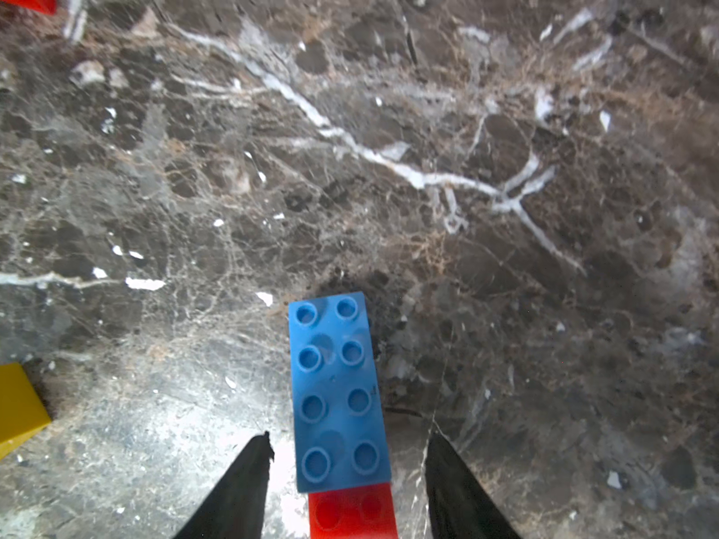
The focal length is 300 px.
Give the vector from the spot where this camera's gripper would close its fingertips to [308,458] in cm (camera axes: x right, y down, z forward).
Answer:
(-1.3, 0.5, 0.3)

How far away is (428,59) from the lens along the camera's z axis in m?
0.154

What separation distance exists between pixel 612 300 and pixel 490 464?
92mm

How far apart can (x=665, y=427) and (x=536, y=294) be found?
0.265 feet

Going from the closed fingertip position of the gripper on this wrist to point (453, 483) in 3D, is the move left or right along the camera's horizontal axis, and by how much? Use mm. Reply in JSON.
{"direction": "right", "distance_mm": 27}

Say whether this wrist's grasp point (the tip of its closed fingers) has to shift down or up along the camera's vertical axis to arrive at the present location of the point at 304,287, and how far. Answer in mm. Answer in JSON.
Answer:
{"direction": "up", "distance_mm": 45}

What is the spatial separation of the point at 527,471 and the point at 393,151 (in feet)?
0.500

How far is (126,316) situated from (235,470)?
0.107 meters

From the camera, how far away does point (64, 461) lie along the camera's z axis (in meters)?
0.131

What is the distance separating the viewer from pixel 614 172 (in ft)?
0.504

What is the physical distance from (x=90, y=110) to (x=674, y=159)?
0.286 m

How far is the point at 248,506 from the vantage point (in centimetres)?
7.1

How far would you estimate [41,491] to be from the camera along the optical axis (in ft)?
0.425

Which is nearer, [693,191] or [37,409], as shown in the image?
[37,409]

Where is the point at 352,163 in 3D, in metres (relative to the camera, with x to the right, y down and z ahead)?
(-0.004, -0.048, 0.148)

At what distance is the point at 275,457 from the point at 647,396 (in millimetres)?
174

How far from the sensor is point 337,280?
14.3cm

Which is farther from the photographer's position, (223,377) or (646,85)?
(646,85)

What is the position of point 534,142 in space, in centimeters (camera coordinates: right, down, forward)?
(8.4, -5.7, 15.3)

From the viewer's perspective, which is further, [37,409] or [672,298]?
[672,298]

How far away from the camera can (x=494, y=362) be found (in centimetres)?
14.4

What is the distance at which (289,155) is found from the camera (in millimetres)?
147

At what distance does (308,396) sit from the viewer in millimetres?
104

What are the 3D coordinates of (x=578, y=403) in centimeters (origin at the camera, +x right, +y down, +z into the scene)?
(10.1, 5.8, 14.4)

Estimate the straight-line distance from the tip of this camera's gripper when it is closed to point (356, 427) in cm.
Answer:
1.0
